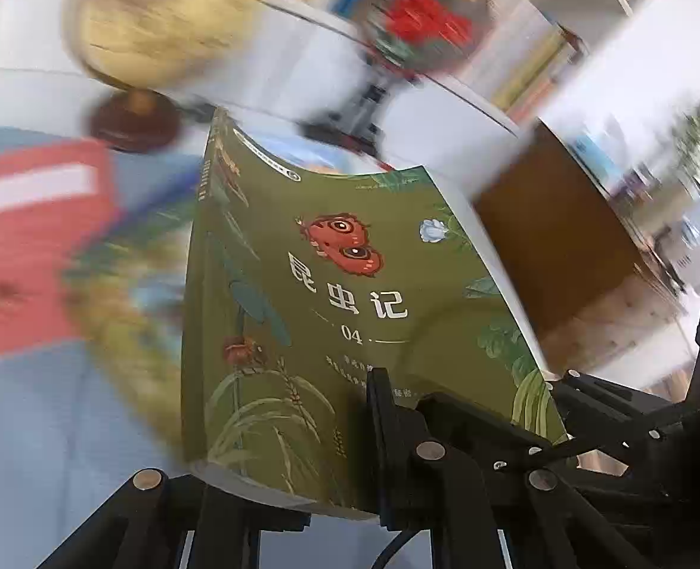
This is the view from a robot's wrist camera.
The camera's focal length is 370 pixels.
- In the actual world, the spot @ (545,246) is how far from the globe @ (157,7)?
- 69.2 centimetres
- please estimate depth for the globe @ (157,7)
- 19.7 centimetres
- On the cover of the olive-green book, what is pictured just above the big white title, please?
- A red butterfly or moth
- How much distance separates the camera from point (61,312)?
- 20.0 centimetres
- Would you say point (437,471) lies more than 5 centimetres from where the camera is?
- yes
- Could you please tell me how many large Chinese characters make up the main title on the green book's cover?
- Three
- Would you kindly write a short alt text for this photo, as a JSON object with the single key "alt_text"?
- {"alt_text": "A black robotic gripper in front of an olive-green paperback with Chinese text and plant drawings on its cover, with a blurred room behind."}
